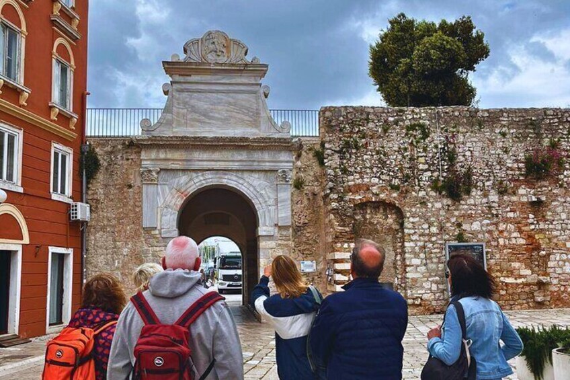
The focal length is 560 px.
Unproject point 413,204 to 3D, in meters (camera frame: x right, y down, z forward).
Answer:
(3.27, 0.38, 14.33)

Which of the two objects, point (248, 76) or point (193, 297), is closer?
point (193, 297)

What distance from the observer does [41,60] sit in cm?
1238

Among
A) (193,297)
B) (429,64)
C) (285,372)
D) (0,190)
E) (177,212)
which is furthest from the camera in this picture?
(429,64)

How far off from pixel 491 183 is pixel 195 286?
41.7ft

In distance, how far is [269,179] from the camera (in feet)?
47.3

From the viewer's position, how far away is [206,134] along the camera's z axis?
1412 centimetres

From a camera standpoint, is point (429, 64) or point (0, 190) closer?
point (0, 190)

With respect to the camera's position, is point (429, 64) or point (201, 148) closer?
point (201, 148)

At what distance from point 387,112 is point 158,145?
593 centimetres

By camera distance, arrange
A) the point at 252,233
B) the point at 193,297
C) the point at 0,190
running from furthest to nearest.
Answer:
the point at 252,233
the point at 0,190
the point at 193,297

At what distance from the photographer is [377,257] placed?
3590 mm

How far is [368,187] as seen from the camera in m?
14.3

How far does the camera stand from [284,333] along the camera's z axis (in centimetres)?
416

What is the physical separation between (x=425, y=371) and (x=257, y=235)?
11.0 metres

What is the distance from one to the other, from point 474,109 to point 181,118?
759 centimetres

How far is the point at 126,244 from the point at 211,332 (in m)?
11.5

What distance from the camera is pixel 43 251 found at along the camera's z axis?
12133 millimetres

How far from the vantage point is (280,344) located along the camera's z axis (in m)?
4.23

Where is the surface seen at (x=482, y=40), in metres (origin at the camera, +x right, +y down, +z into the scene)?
(8.36, -6.35, 23.89)

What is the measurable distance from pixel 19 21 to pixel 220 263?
62.4ft

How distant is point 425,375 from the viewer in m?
3.55

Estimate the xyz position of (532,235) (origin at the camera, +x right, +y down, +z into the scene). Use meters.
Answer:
(6.28, 1.14, 14.33)
